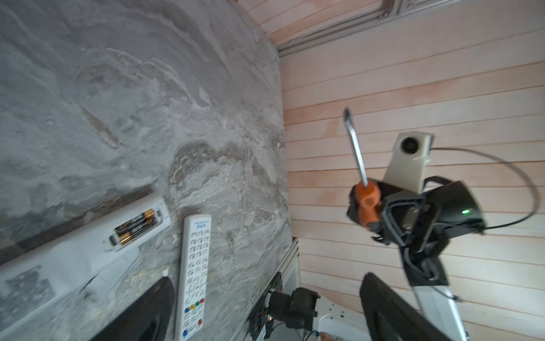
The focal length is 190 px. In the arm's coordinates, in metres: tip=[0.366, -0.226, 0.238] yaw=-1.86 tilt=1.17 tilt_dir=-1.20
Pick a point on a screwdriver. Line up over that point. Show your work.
Screwdriver: at (365, 203)
Going straight down, the gripper lands at: (80, 246)
Error right in the picture ≈ 0.164 m
Error up in the picture ≈ 0.037 m
Picture right, in the arm's axes = (cos(yaw), sin(yaw)) = (cos(-1.86), sin(-1.86)) = (-0.285, -0.958)
Picture up, in the arm's axes = (-sin(yaw), cos(yaw)) = (0.958, -0.285)
Move = error right × picture right + error up × picture up = 0.164 × (-0.285, -0.958) + 0.037 × (0.958, -0.285) = (-0.011, -0.168) m
Target = tip + move = (0.366, -0.226) + (-0.011, -0.168) = (0.355, -0.394) m
Length of the move = √((-0.011)² + (-0.168)²) = 0.168 m
Lined up before moving (within 0.02 m)? 0.168 ≥ 0.02, so no
